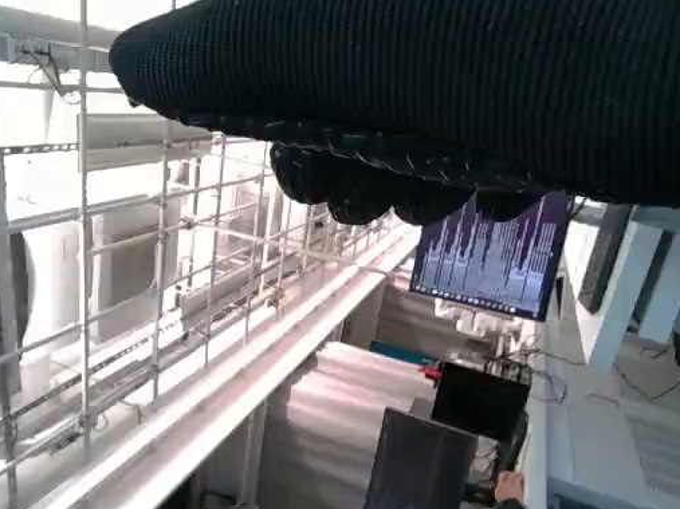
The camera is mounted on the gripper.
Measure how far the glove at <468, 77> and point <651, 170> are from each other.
approximately 21mm
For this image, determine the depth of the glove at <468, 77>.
approximately 58mm
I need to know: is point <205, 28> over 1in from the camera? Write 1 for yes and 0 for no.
1
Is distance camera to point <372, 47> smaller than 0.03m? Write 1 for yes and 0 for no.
0
